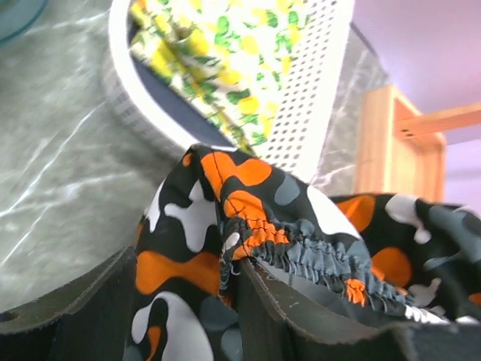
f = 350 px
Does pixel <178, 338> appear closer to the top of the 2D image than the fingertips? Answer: Nope.
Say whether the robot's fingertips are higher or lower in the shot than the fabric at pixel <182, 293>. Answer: The robot's fingertips are higher in the shot.
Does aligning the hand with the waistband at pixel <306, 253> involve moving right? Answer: yep
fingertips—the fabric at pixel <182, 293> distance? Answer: Around 29 mm to the fabric at pixel <182, 293>.
